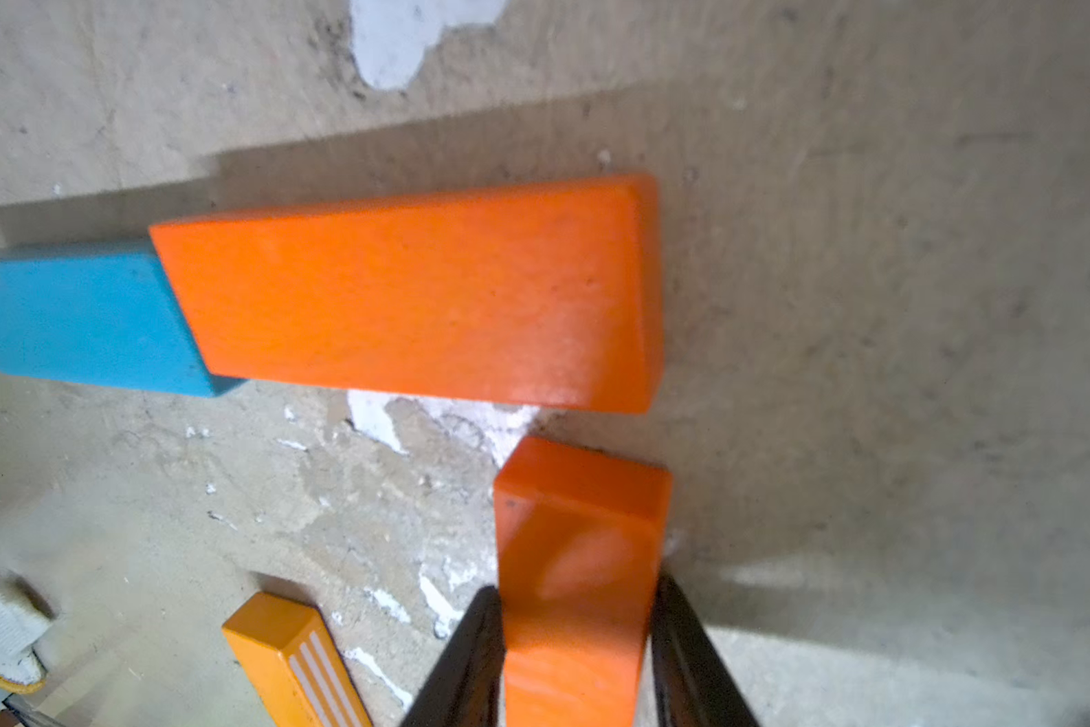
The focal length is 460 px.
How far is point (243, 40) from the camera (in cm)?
7.8
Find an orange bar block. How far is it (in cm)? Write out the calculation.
Pixel: (581, 505)
Edge pixels: (500, 594), (648, 617)
Span in the image = √((648 - 500)² + (617 - 594)²) = 150 px
True span ≈ 2.7 cm
Depth = focal length · true span / span in the image = 460 · 2.7 / 150 = 8.3 cm
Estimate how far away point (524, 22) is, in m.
0.062
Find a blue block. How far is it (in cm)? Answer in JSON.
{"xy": [72, 313], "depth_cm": 10.0}
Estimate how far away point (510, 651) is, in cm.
9.3
